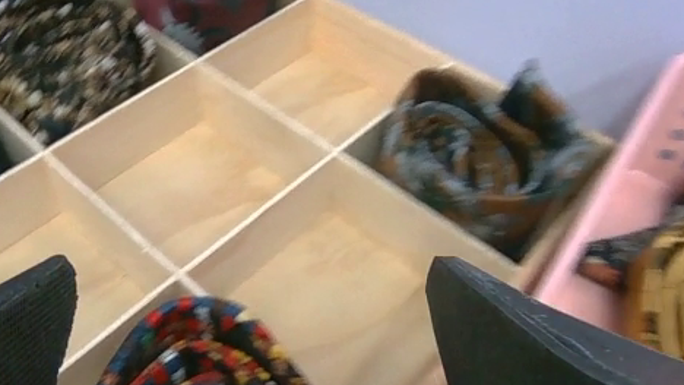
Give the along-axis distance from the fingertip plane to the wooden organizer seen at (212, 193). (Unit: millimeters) 162 mm.
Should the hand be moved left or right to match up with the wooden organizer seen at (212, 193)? Left.
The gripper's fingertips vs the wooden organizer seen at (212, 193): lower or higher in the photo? Lower.
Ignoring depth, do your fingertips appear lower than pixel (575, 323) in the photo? No.
